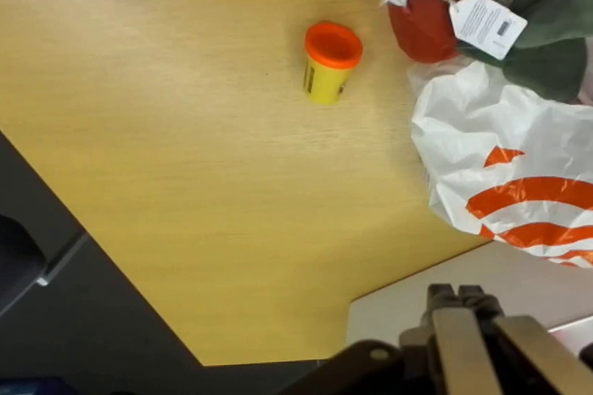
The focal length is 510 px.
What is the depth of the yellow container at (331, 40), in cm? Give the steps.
Physical size ≈ 7.0 cm
Opposite edges: (331, 102), (334, 23)
Size in pixels = sqrt((334 - 331)^2 + (102 - 23)^2) = 79 px
Depth = focal length * physical size / size in pixels = 510 * 7.0 / 79 = 45.2 cm
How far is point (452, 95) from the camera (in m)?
0.427
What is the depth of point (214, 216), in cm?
68.3
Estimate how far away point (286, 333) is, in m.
0.927
